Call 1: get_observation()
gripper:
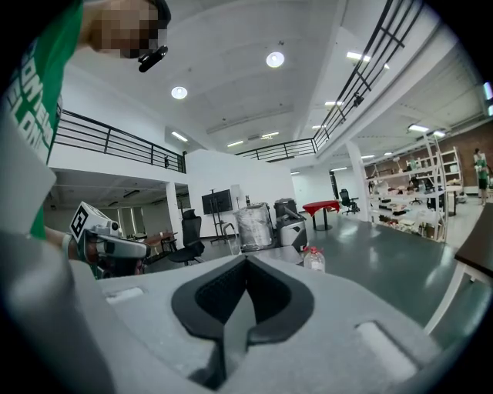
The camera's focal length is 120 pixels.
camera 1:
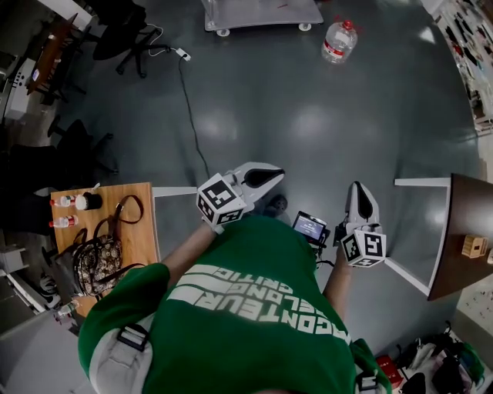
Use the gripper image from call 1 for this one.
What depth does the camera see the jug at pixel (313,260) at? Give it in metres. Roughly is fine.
1.1
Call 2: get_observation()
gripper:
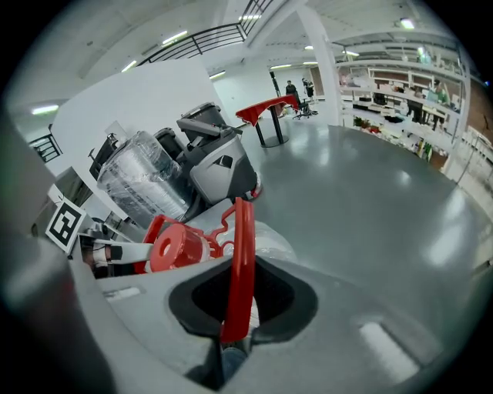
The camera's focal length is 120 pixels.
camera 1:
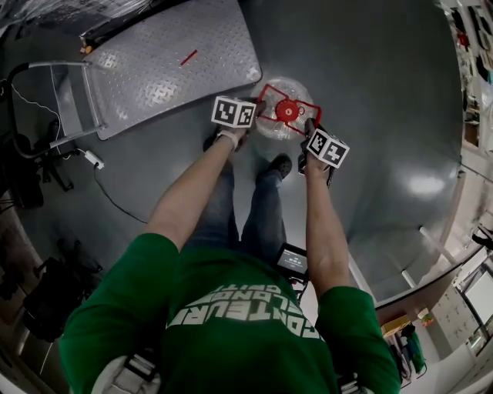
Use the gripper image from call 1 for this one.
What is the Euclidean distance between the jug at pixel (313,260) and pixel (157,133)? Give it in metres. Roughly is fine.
5.7
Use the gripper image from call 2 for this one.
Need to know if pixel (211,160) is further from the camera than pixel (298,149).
No
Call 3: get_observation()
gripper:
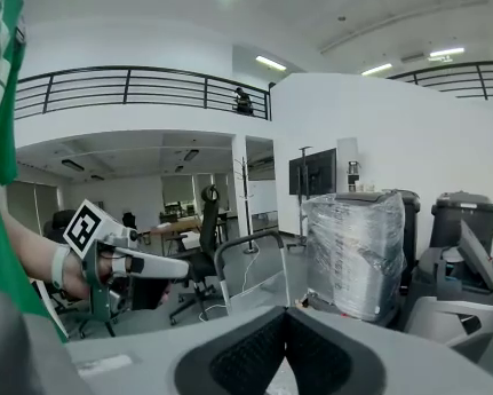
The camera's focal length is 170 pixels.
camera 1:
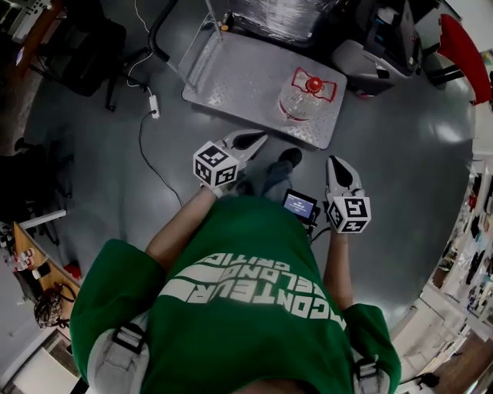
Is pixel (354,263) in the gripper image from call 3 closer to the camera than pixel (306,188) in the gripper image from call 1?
Yes
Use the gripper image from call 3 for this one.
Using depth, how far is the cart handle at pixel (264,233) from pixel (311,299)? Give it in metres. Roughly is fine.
0.7
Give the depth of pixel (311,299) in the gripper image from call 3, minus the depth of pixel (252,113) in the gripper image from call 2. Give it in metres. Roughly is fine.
-0.2
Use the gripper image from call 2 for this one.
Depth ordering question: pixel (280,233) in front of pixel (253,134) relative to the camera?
Yes
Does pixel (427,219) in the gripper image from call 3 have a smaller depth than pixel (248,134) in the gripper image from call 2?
Yes
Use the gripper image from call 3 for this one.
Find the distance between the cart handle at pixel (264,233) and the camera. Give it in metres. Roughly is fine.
1.1
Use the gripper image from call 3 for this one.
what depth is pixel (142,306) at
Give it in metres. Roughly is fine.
0.2
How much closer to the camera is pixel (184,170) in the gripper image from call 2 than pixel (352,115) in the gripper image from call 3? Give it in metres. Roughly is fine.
1.4
